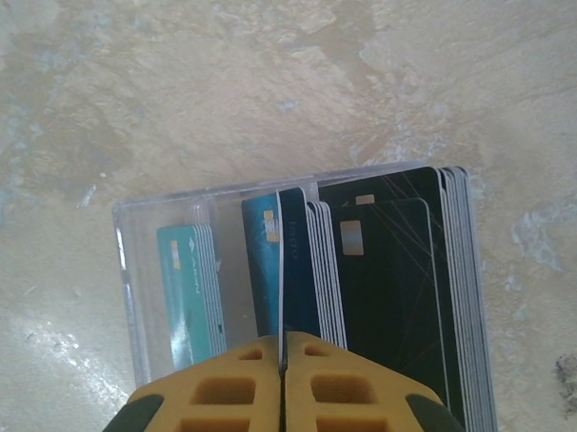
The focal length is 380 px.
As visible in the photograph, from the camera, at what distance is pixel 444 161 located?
17.6 cm

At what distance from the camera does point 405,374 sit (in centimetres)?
10.7

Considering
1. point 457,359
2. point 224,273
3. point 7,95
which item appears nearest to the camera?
point 457,359

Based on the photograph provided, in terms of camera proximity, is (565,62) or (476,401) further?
(565,62)

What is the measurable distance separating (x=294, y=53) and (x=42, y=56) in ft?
0.374

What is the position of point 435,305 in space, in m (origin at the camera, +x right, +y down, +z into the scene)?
(0.039, 0.024, 0.099)

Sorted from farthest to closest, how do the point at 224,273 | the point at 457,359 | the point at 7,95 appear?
1. the point at 7,95
2. the point at 224,273
3. the point at 457,359

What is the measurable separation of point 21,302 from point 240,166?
0.117 m

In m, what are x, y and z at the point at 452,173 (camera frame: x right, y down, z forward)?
(0.042, -0.011, 0.097)

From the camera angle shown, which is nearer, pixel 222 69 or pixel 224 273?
pixel 224 273

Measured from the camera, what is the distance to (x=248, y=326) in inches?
4.76

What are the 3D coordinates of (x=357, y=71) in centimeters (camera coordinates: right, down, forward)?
(3.2, -6.7, 17.3)

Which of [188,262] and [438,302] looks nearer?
[438,302]

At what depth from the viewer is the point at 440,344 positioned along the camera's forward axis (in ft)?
0.325

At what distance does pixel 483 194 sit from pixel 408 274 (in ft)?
0.318

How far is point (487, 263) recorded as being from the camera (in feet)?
0.581

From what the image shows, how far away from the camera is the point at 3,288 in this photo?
166mm

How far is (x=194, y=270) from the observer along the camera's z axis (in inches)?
4.72

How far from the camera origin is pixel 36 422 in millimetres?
167

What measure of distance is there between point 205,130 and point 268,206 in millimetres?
76

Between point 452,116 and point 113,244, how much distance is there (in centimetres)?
16.7

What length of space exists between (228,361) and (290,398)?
1.8 centimetres

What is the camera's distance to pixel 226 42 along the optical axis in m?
0.170
